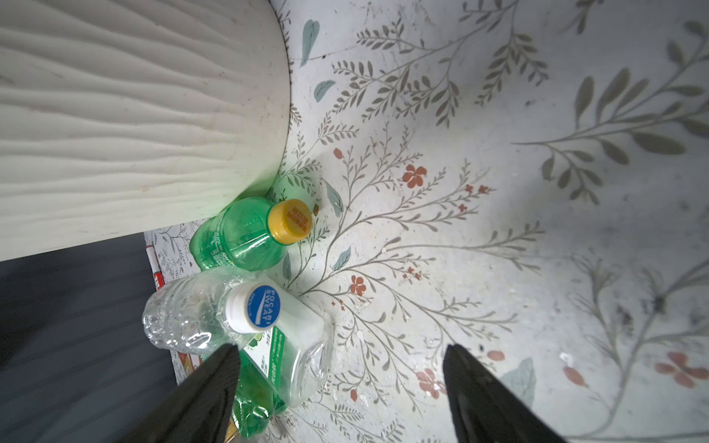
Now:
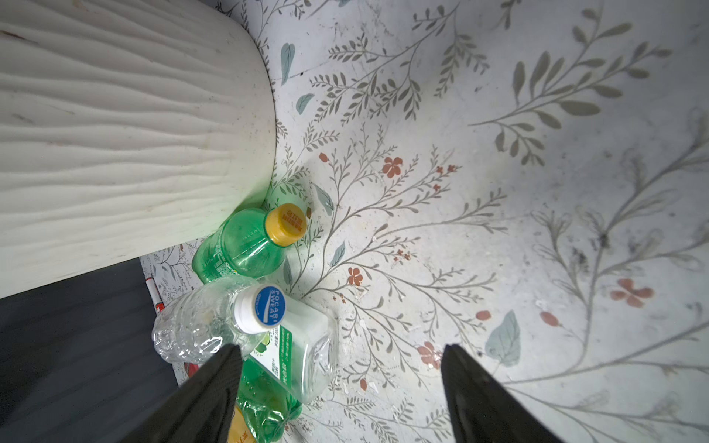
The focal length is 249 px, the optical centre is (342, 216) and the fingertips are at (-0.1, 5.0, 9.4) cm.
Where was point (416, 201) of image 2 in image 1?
[437, 218]
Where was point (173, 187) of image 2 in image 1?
[173, 168]
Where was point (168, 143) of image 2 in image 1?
[170, 119]
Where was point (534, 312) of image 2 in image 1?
[557, 365]
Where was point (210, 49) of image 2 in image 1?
[225, 17]
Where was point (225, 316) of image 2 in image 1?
[216, 310]
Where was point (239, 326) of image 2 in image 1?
[229, 324]
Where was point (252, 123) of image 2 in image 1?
[265, 105]
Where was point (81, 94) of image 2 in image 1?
[72, 55]
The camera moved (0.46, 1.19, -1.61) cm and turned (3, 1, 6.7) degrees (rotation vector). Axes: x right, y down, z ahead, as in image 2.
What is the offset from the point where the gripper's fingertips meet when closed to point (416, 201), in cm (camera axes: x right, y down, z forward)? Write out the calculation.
Same point in image 1: (437, 218)
Lens distortion: small
Without the rotation = (437, 218) rotated by (-3, -1, -6.7) degrees = (432, 220)
Disparity in y = 220 - 201 = 19 px
Pixels from centre = 220 - 216 = 4 px
Depth = (focal length · move down - pixels from centre · move ahead) / disparity = (249 · 1.19 - 4 · (-1.61)) / 19 = (296.31 - (-6.44)) / 19 = 302.75 / 19 = 15.9 cm
Right of the camera = (x - centre x) · depth / focal length = (416 - 342) · 15.9 / 249 = 4.7 cm
Down from the camera = (y - centre y) · depth / focal length = (201 - 216) · 15.9 / 249 = -1.0 cm
Offset = (right, down, depth) - fingertips = (4.7, -1.0, 15.9) - (-0.1, 5.0, 9.4) = (4.8, -6.0, 6.5) cm
If I closed now, would that point be between the fingertips? no
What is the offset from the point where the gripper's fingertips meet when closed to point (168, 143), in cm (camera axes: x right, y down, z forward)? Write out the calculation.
Same point in image 1: (170, 119)
Lens distortion: small
Without the rotation = (170, 119) rotated by (-3, -1, -6.7) degrees = (157, 153)
Disparity in x = 157 - 168 = -11 px
Pixels from centre = 157 - 342 = -185 px
Depth = (focal length · move right - pixels from centre · move ahead) / disparity = (249 · 0.46 - (-185) · (-1.61)) / (-11) = (114.54 - 297.85) / (-11) = -183.31 / (-11) = 16.7 cm
Right of the camera ≈ -11.7 cm
Down from the camera ≈ -4.6 cm
Offset = (right, down, depth) - fingertips = (-11.7, -4.6, 16.7) - (-0.1, 5.0, 9.4) = (-11.6, -9.6, 7.3) cm
If I closed now, would that point be between the fingertips? no
